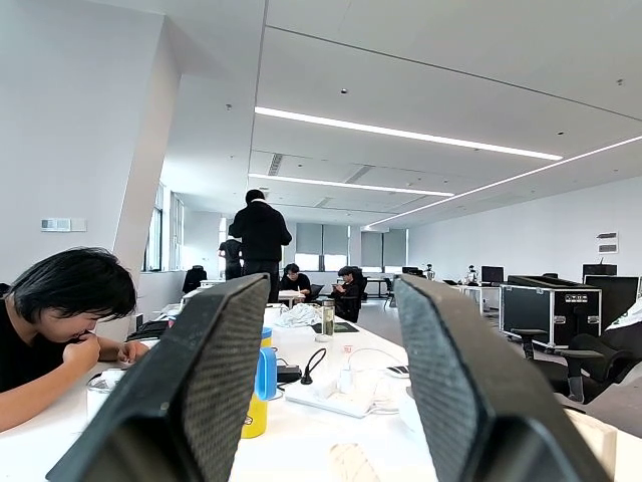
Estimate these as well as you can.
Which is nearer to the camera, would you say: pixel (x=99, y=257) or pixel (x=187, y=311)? pixel (x=187, y=311)
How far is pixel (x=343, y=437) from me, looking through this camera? 60.8 centimeters
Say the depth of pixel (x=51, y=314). 77.4 centimeters
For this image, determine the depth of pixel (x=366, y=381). 88.6 centimeters
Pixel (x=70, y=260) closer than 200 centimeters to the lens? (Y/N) Y
